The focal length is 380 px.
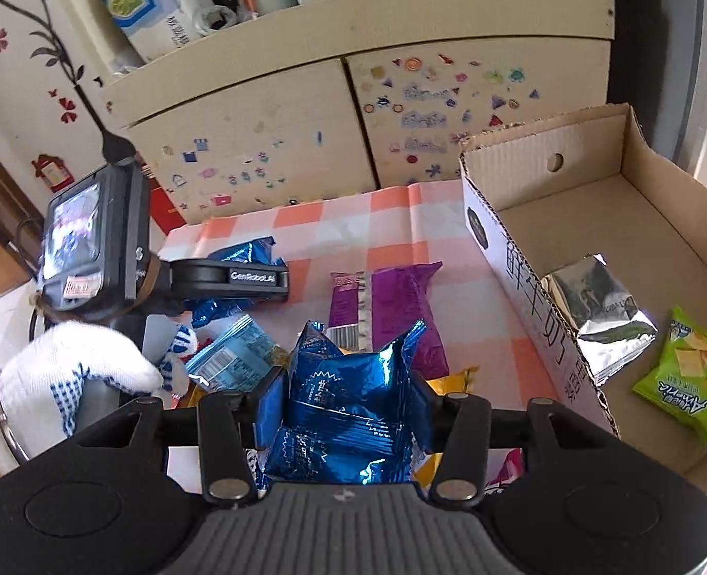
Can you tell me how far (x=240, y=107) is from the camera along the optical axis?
347 millimetres

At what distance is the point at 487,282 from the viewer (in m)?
0.293

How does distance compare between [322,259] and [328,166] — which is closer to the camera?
[322,259]

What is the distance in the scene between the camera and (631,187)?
300mm

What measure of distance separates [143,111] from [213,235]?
17.0 centimetres

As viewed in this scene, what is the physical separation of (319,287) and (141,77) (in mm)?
292

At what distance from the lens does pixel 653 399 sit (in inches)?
6.97

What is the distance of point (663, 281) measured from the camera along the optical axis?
0.775 ft

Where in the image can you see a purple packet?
(396, 312)

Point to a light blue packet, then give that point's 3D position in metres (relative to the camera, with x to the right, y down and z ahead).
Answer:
(236, 353), at (-0.085, 0.048, 0.269)

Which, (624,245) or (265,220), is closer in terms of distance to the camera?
(624,245)

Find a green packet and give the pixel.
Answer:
[686,374]

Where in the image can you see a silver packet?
(598, 312)

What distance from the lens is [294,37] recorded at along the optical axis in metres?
0.290

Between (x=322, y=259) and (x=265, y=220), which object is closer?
(x=322, y=259)

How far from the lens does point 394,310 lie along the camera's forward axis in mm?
262

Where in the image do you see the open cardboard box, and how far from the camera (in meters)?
(665, 182), 0.252 meters

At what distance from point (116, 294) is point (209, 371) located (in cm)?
11.4

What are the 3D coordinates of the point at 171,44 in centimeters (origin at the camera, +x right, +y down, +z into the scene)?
(-18.6, -25.1, 30.6)

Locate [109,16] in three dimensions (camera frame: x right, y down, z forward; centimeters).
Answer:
(-27.0, -30.3, 28.2)

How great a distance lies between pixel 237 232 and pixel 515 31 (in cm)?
36.1

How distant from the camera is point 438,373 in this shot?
0.790 feet
